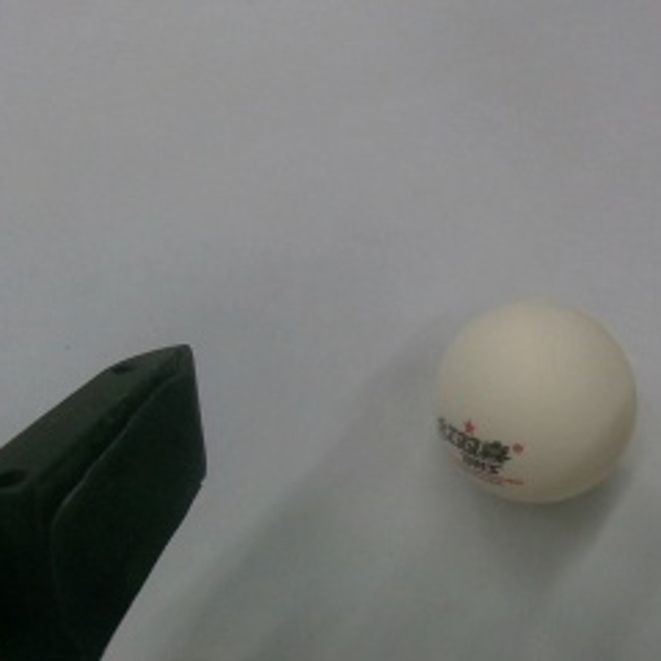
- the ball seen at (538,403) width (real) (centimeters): 3.7
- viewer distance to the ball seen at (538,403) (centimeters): 10.4
